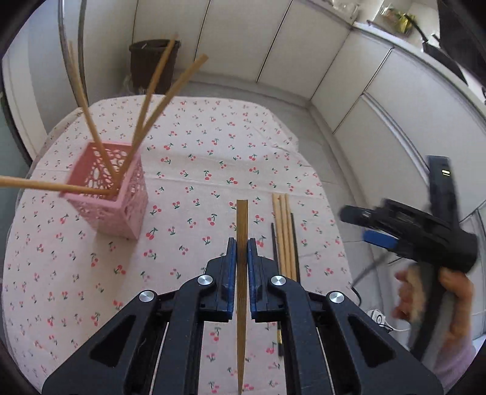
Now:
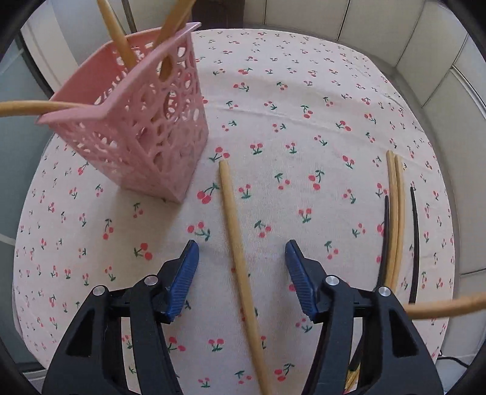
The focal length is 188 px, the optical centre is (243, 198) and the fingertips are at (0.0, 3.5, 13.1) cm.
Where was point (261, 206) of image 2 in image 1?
[181, 238]
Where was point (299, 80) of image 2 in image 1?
[203, 151]
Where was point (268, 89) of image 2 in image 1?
[183, 161]
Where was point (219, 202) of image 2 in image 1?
[159, 238]
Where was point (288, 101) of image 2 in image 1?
[195, 169]
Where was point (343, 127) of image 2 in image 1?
[232, 182]
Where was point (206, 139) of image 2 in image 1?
[147, 202]
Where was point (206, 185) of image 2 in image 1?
[150, 229]
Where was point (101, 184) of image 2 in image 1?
[83, 231]
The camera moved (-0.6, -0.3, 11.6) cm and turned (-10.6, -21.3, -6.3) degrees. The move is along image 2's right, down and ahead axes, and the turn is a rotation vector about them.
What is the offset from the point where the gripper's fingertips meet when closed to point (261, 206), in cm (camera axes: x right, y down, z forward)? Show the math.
In image 1: (181, 238)
Lens distortion: small
Without the rotation = (181, 238) rotated by (10.6, 21.3, 6.3) degrees = (252, 198)
Parallax in x = 252 - 261 = -9 px, too small to triangulate
Estimated depth: about 13.6 cm
Right of the camera = (x - centre x) * depth / focal length = (261 - 243) * 13.6 / 188 = 1.3 cm
Down from the camera = (y - centre y) * depth / focal length = (206 - 198) * 13.6 / 188 = 0.6 cm
From the fingertips = (right, down, depth) - fingertips = (1.3, 0.6, 13.6) - (0.0, 3.5, 13.1) = (1.3, -2.9, 0.5) cm
If I closed now, would that point be between the fingertips? no
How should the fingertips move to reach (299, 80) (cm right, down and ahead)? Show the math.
In image 1: (203, 151)
Lens distortion: too large to triangulate
Estimated depth: about 18.0 cm
Right of the camera: about 6.5 cm
Down from the camera: about -13.6 cm
From the fingertips = (right, down, depth) - fingertips = (6.5, -13.6, 18.0) - (0.0, 3.5, 13.1) = (6.5, -17.1, 4.9) cm
If I closed now, would that point be between the fingertips? no
